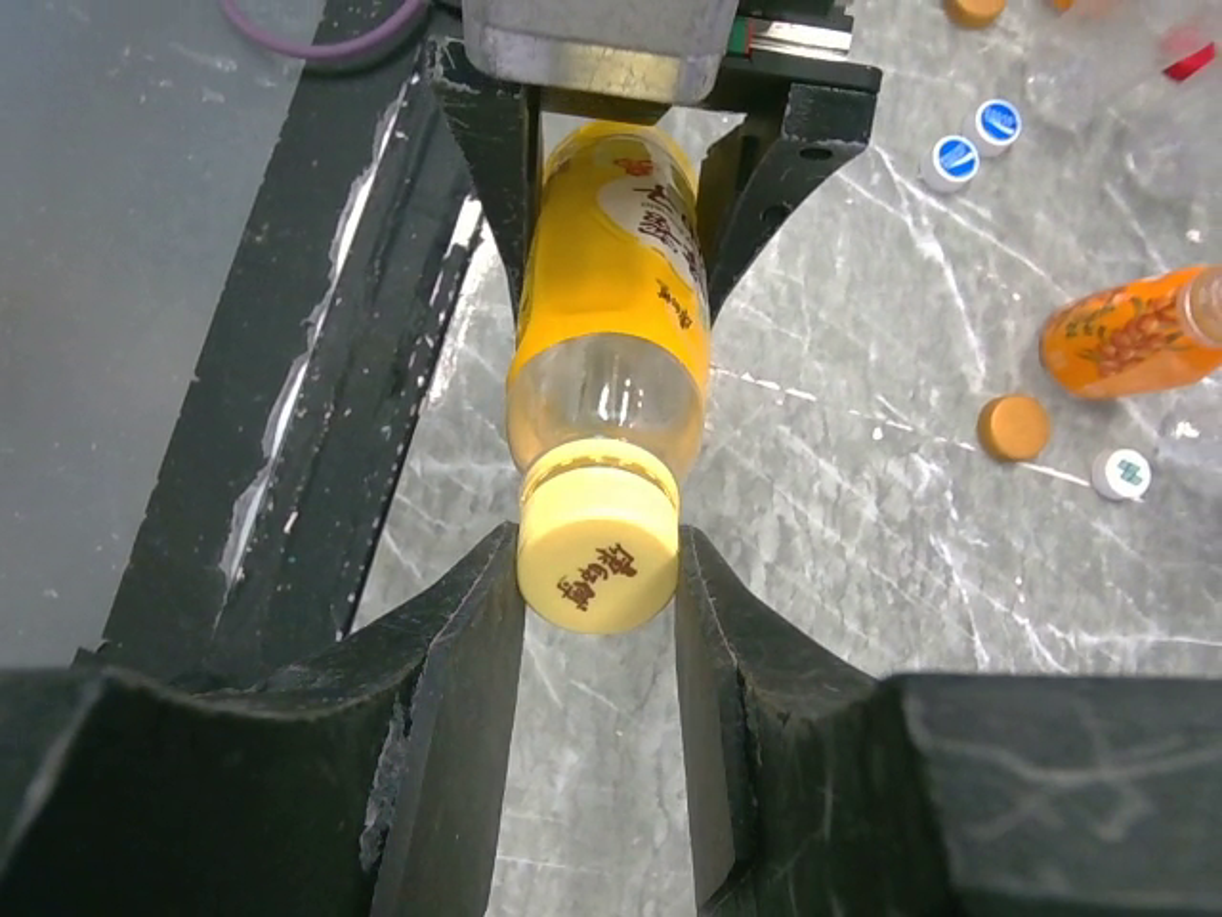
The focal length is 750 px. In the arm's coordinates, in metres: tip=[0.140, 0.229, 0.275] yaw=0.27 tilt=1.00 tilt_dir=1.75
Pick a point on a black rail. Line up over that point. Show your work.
Black rail: pixel (287, 383)
Spot straight below the gripper: (597, 547)
Gap right in the picture ≈ -0.144 m
Gap up in the picture ≈ 0.087 m
Picture right, in the arm's axes = (cos(yaw), sin(yaw)) = (cos(0.27), sin(0.27)) = (0.964, 0.267)
Picture up, in the arm's axes = (-sin(yaw), cos(yaw)) = (-0.267, 0.964)
Move = gap right × picture right + gap up × picture up = -0.144 × (0.964, 0.267) + 0.087 × (-0.267, 0.964) = (-0.162, 0.045) m
Target = tip + move = (0.140, 0.229) + (-0.162, 0.045) = (-0.022, 0.274) m
Length of the move = √((-0.162)² + 0.045²) = 0.168 m
Lined up before the move (within 0.02 m)? 0.168 ≥ 0.02, so no
